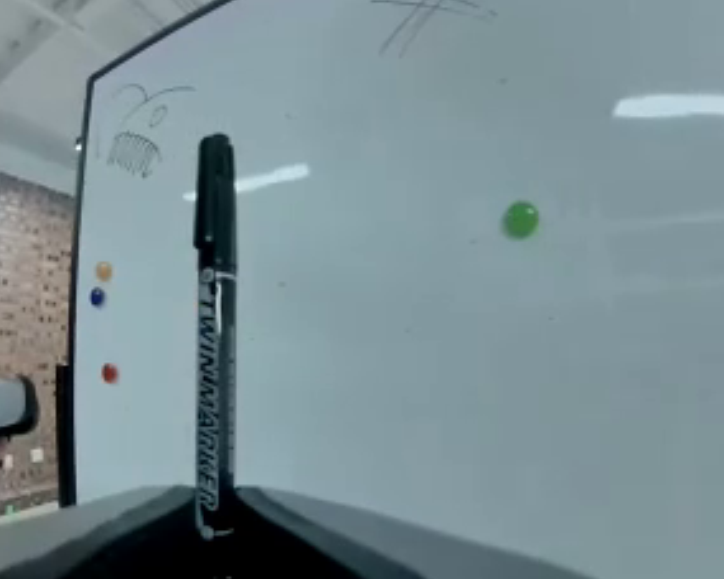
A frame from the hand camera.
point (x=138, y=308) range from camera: 0.47m
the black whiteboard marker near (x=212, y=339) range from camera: 0.10m
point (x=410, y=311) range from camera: 0.39m
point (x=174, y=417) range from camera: 0.44m
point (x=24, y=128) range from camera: 1.86m
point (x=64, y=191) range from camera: 2.29m
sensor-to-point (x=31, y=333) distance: 1.95m
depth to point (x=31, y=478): 1.79m
